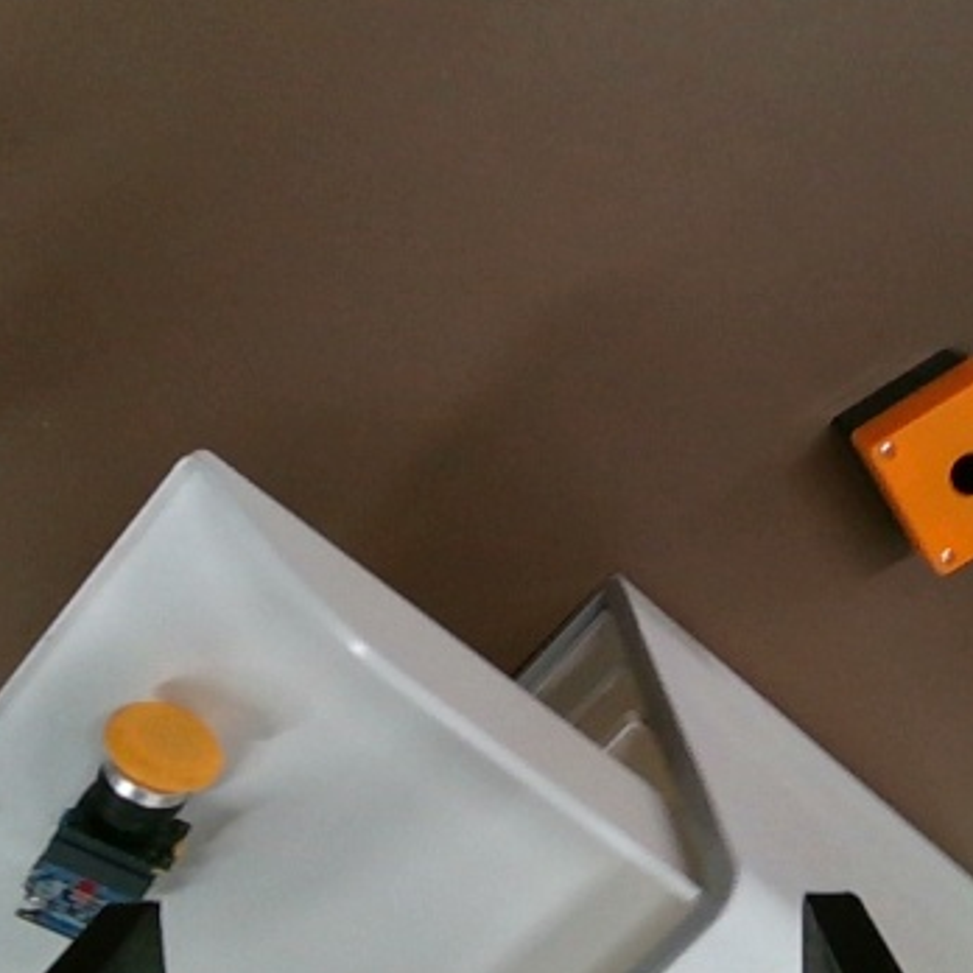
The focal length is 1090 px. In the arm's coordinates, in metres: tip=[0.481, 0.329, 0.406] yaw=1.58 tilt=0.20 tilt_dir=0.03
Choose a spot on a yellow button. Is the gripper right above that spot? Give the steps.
Yellow button: pixel (163, 747)
Spot straight below the gripper: (522, 392)
Error right in the image ≈ -0.114 m
Error up in the image ≈ -0.067 m
Image right, in the arm's axes = (cos(yaw), sin(yaw)) = (cos(1.58), sin(1.58)) = (-0.009, 1.000)
Image up, in the arm's axes = (-sin(yaw), cos(yaw)) = (-1.000, -0.009)
Move = error right × image right + error up × image up = -0.114 × (-0.009, 1.000) + (-0.067) × (-1.000, -0.009) = (0.068, -0.113) m
Goal = tip + move = (0.481, 0.329) + (0.068, -0.113) = (0.549, 0.216) m
Length of the move = √(0.068² + (-0.113)²) = 0.132 m
Lined up (within 0.02 m)? 0.132 ≥ 0.02, so no
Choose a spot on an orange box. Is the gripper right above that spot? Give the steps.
Orange box: pixel (963, 468)
Spot straight below the gripper: (522, 392)
Error right in the image ≈ 0.213 m
Error up in the image ≈ -0.031 m
Image right, in the arm's axes = (cos(yaw), sin(yaw)) = (cos(1.58), sin(1.58)) = (-0.009, 1.000)
Image up, in the arm's axes = (-sin(yaw), cos(yaw)) = (-1.000, -0.009)
Move = error right × image right + error up × image up = 0.213 × (-0.009, 1.000) + (-0.031) × (-1.000, -0.009) = (0.029, 0.213) m
Goal = tip + move = (0.481, 0.329) + (0.029, 0.213) = (0.510, 0.542) m
Length of the move = √(0.029² + 0.213²) = 0.215 m
Lined up (within 0.02 m)? 0.215 ≥ 0.02, so no
